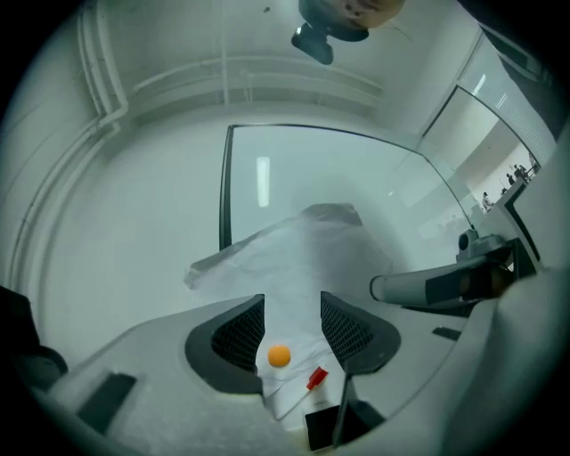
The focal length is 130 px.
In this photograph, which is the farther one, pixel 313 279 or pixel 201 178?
pixel 201 178

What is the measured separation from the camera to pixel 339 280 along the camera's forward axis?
7.44 inches

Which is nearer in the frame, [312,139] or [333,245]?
[333,245]

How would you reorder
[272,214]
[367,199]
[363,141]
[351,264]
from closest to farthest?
[351,264] < [272,214] < [367,199] < [363,141]

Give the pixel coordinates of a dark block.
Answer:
[331, 429]

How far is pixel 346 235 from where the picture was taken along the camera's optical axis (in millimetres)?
218

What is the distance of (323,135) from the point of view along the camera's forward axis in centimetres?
41.6

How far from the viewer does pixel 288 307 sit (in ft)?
0.550

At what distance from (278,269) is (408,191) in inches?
18.74

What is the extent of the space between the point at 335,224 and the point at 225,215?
190mm

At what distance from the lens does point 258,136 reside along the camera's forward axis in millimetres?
353

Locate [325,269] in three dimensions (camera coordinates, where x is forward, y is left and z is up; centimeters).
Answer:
(19.4, -5.5, -6.2)

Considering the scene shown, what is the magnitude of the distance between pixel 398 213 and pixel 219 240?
0.406 m

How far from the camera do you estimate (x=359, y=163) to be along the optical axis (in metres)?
0.360

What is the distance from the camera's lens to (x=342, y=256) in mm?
203

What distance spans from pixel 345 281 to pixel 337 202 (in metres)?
0.156

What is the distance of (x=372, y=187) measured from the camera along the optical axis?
314 mm

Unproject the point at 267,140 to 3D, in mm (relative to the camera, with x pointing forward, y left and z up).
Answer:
(348, 62, 257)
